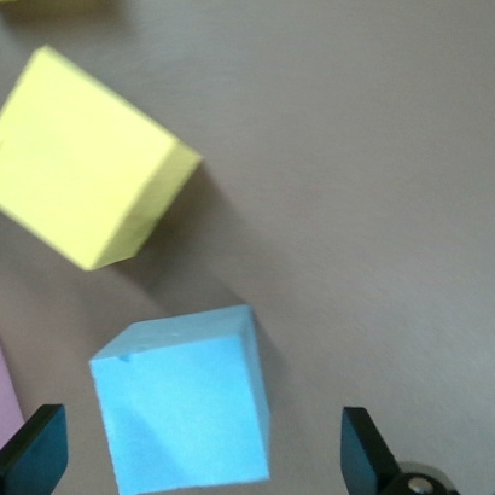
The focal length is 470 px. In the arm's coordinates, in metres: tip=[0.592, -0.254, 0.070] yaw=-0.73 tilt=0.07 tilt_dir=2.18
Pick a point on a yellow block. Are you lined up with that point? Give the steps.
Yellow block: at (75, 163)
Going straight down, the gripper lands at: (208, 417)
Offset right in the picture ≈ -0.048 m
Offset up in the picture ≈ 0.097 m
Picture right, in the arm's axes = (cos(yaw), sin(yaw)) = (cos(-0.73), sin(-0.73)) = (0.745, -0.667)
Picture up, in the arm's axes = (-sin(yaw), cos(yaw)) = (0.667, 0.745)
Move = offset right · picture right + offset up · picture up = -0.048 · (0.745, -0.667) + 0.097 · (0.667, 0.745) = (0.029, 0.104) m
Goal = tip + move = (0.592, -0.254) + (0.029, 0.104) = (0.621, -0.150) m
Length of the move = √(0.029² + 0.104²) = 0.108 m
Lined up (within 0.02 m)? 0.108 ≥ 0.02, so no
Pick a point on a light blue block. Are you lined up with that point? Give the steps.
Light blue block: at (179, 384)
Going straight down, the gripper lands at: (208, 417)
Offset right in the picture ≈ -0.011 m
Offset up in the picture ≈ 0.013 m
Picture right, in the arm's axes = (cos(yaw), sin(yaw)) = (cos(-0.73), sin(-0.73)) = (0.745, -0.667)
Picture up, in the arm's axes = (-sin(yaw), cos(yaw)) = (0.667, 0.745)
Move = offset right · picture right + offset up · picture up = -0.011 · (0.745, -0.667) + 0.013 · (0.667, 0.745) = (0.000, 0.017) m
Goal = tip + move = (0.592, -0.254) + (0.000, 0.017) = (0.592, -0.237) m
Length of the move = √(0.000² + 0.017²) = 0.017 m
Lined up (within 0.02 m)? 0.017 < 0.02, so yes
